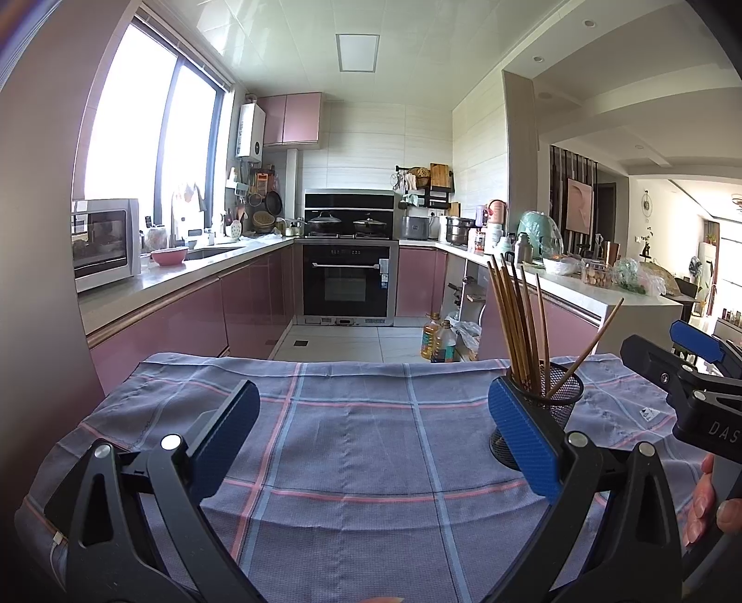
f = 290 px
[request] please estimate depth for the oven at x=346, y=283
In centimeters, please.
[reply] About 251.0 centimeters
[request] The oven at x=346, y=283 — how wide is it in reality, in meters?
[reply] About 0.868 meters
